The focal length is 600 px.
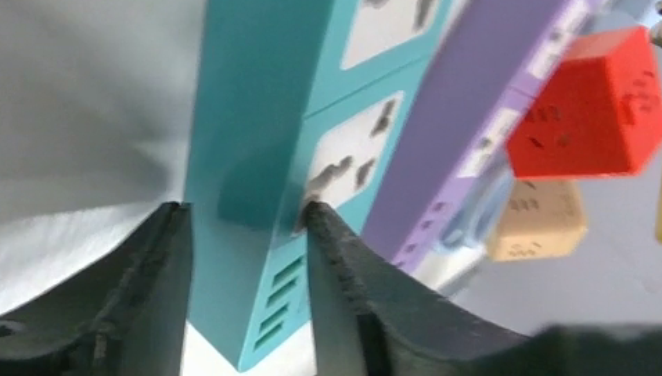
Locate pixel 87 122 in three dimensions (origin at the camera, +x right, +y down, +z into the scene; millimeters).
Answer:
(-55, -15, 130)

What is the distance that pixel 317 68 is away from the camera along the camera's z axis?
0.360ft

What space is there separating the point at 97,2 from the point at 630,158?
0.265m

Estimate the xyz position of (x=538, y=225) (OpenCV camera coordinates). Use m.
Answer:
(0.137, 0.024, 0.428)

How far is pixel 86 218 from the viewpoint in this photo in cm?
14.7

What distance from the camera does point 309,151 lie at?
12.7cm

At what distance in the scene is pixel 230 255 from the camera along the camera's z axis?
0.149 meters

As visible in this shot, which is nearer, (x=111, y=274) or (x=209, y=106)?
(x=111, y=274)

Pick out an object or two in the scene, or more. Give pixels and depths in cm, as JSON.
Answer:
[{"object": "teal socket strip", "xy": [323, 10], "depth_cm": 10.3}]

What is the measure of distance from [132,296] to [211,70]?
6.3cm

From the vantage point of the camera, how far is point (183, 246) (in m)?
0.130

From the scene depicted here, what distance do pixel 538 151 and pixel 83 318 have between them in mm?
285

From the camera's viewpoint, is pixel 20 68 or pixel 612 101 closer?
pixel 20 68

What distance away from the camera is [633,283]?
2.633 feet

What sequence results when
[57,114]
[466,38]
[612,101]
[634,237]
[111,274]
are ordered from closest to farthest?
[111,274] → [57,114] → [466,38] → [612,101] → [634,237]

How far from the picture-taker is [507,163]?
1.124ft

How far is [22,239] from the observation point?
0.441 feet

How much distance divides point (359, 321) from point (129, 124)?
8.7 cm
